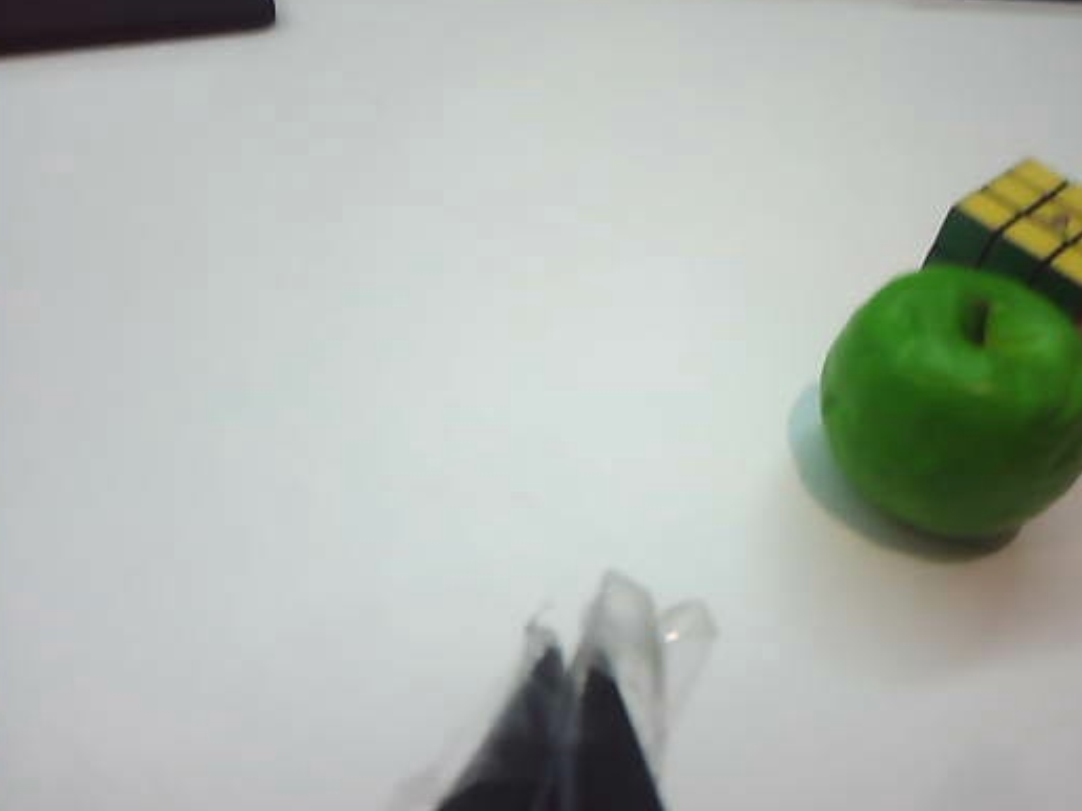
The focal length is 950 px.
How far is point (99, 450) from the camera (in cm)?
27.5
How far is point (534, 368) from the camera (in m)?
0.33
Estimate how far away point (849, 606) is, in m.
0.28
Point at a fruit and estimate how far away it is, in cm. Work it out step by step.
Location: (961, 379)
Opposite edges: (846, 325), (1075, 478)
Apparent size = √((1075 − 846)² + (478 − 325)²) = 275 px
True size ≈ 7.6 cm
Depth = focal length × true size ÷ apparent size = 950 × 7.6 ÷ 275 = 26.3 cm
